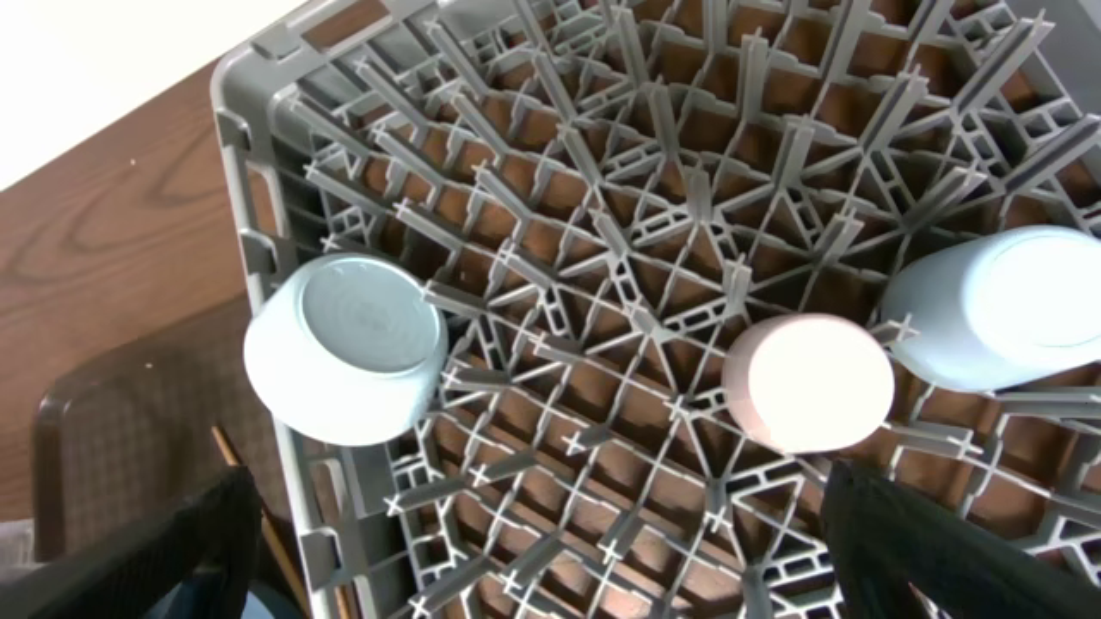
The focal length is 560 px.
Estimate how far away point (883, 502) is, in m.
0.080
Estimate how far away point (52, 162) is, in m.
0.570
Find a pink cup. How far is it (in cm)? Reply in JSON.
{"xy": [809, 377], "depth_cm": 24.0}
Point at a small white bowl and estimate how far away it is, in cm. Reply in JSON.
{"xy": [346, 337], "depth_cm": 29.8}
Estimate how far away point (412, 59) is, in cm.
43.4
